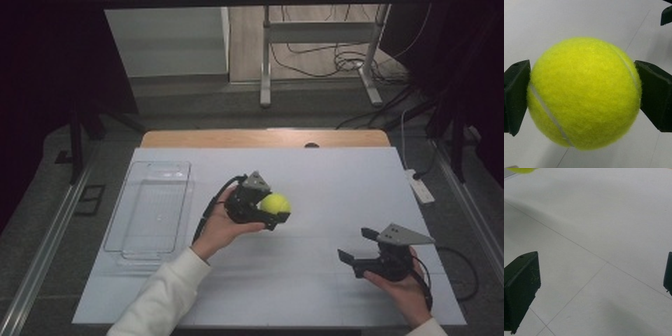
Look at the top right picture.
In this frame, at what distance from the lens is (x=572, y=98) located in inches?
3.11

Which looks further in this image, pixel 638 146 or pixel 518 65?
pixel 638 146

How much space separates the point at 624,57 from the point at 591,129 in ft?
0.16

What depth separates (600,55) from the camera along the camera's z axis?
0.281 feet

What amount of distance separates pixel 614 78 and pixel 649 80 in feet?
0.09

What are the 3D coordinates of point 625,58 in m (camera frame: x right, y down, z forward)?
(0.022, -0.016, 0.095)

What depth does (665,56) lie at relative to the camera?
292 mm

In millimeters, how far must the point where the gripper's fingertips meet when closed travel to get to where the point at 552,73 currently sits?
28

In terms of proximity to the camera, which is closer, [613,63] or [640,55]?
[613,63]

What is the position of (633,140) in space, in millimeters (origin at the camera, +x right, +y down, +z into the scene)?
(56, 71, 199)

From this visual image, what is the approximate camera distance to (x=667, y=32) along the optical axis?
0.33 meters

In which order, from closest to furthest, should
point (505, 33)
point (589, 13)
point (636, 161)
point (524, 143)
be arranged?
point (524, 143) < point (636, 161) < point (505, 33) < point (589, 13)

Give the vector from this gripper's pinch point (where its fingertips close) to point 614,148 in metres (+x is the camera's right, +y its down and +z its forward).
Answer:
(0.039, 0.083, 0.081)

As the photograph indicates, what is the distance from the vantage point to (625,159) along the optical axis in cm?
18.5

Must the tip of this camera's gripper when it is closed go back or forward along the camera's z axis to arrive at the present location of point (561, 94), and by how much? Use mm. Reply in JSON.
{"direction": "back", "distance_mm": 28}

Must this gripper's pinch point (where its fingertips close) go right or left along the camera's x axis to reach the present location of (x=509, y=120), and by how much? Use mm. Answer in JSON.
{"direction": "left", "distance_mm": 34}

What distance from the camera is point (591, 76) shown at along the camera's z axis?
0.262ft

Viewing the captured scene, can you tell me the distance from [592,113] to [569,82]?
2.0 cm

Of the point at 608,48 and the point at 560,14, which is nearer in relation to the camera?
the point at 608,48

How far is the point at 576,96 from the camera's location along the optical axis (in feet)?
0.26

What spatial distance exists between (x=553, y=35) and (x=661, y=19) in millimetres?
170

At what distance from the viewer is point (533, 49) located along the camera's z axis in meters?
0.23

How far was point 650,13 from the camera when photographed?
13.99 inches

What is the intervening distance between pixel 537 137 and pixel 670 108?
144mm

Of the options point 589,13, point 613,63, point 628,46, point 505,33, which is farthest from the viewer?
point 589,13

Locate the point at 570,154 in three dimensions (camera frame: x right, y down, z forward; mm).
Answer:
(-20, 81, 172)

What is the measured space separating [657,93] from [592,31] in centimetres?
22.2
